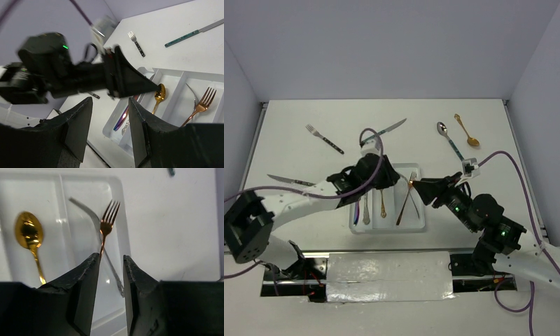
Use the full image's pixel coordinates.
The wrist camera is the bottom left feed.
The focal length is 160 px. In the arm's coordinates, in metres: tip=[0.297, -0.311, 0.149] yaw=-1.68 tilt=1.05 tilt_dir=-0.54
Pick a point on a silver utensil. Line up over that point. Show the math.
Silver utensil: at (88, 210)
Spot straight below the gripper: (65, 252)
Error right in the image ≈ 0.038 m
Error up in the image ≈ 0.071 m
Image right, in the arm's axes = (cos(yaw), sin(yaw)) = (cos(-1.68), sin(-1.68)) = (-0.109, -0.994)
Image up, in the arm's axes = (-sin(yaw), cos(yaw)) = (0.994, -0.109)
Move = error right × image right + error up × image up = 0.038 × (-0.109, -0.994) + 0.071 × (0.994, -0.109) = (0.066, -0.046) m
Target = tip + move = (0.297, -0.311) + (0.066, -0.046) = (0.363, -0.357) m
Distance to move = √(0.066² + (-0.046)²) = 0.080 m
Lined up already (within 0.02 m)? 0.080 ≥ 0.02, so no
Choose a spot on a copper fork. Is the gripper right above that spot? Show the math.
Copper fork: at (107, 224)
Spot straight below the gripper: (65, 252)
Error right in the image ≈ 0.063 m
Error up in the image ≈ 0.046 m
Image right, in the arm's axes = (cos(yaw), sin(yaw)) = (cos(-1.68), sin(-1.68)) = (-0.109, -0.994)
Image up, in the arm's axes = (-sin(yaw), cos(yaw)) = (0.994, -0.109)
Move = error right × image right + error up × image up = 0.063 × (-0.109, -0.994) + 0.046 × (0.994, -0.109) = (0.039, -0.068) m
Target = tip + move = (0.297, -0.311) + (0.039, -0.068) = (0.336, -0.379) m
Distance to move = √(0.039² + (-0.068)²) = 0.078 m
Lined up (within 0.02 m)? 0.078 ≥ 0.02, so no
